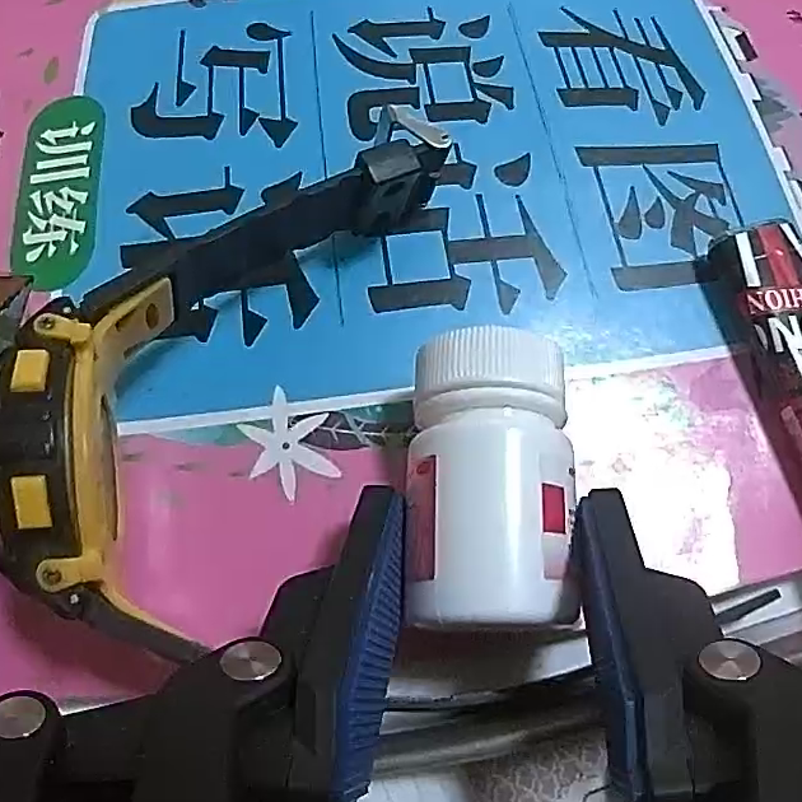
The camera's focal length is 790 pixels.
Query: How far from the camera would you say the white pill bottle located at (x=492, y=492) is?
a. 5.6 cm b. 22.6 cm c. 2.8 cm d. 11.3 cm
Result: d.
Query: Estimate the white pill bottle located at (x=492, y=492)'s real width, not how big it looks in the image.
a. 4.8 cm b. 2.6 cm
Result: b.
